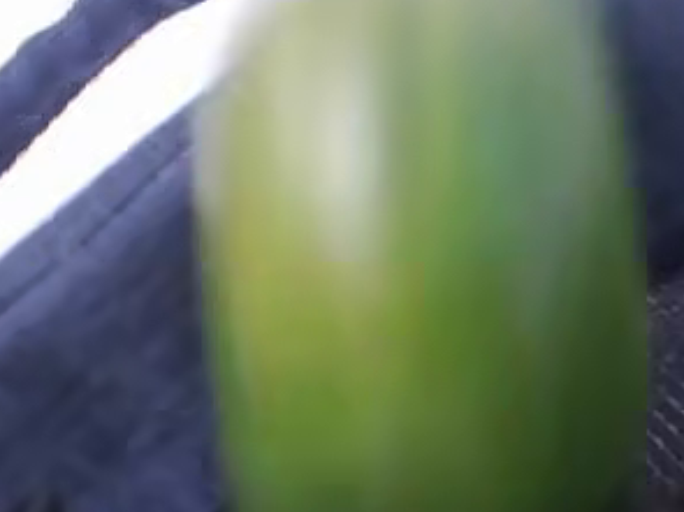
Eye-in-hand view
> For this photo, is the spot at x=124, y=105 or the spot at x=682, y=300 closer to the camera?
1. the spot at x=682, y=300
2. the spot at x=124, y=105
1
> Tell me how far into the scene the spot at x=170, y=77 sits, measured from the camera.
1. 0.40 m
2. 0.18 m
1
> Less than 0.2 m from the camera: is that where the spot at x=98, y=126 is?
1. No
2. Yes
1
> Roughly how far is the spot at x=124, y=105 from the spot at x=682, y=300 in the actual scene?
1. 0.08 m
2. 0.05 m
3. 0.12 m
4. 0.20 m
4
